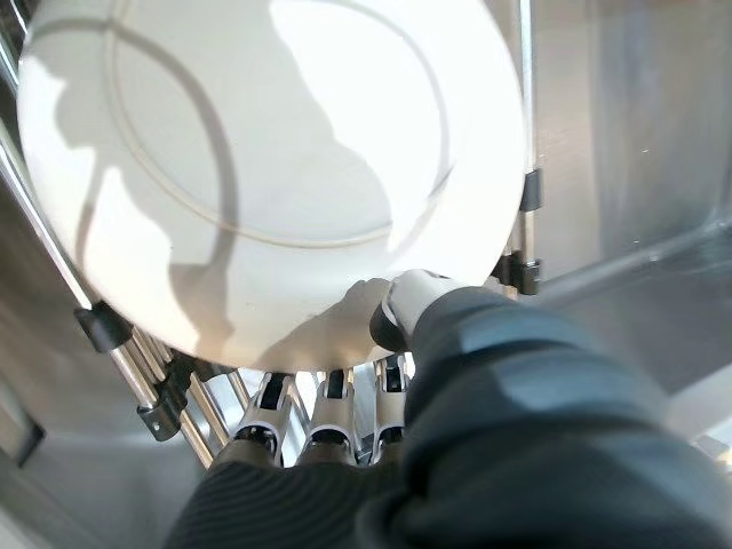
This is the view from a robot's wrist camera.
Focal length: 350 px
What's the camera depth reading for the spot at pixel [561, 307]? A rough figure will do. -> 42 centimetres
